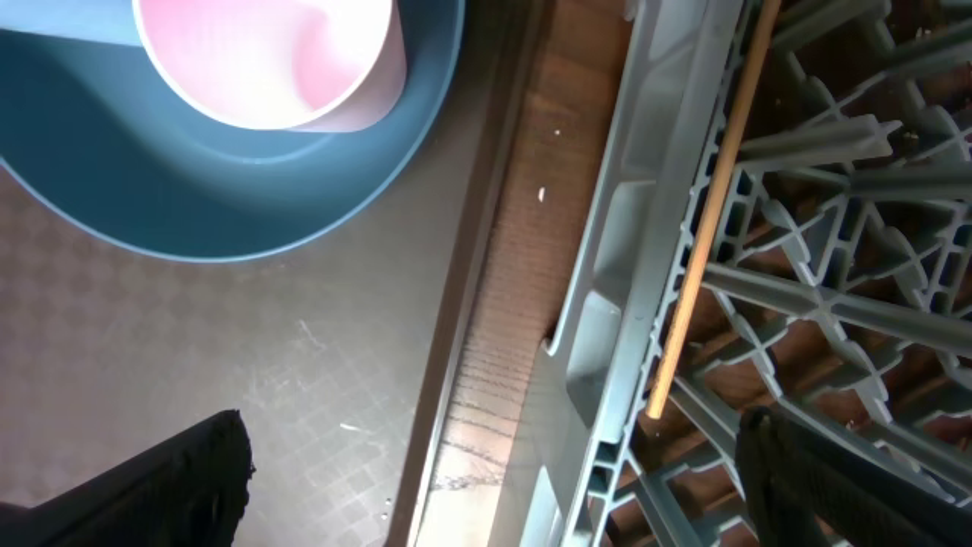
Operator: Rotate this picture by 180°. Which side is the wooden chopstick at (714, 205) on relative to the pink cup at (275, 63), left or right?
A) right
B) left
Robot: B
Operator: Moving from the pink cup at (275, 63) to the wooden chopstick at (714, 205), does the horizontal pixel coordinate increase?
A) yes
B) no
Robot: A
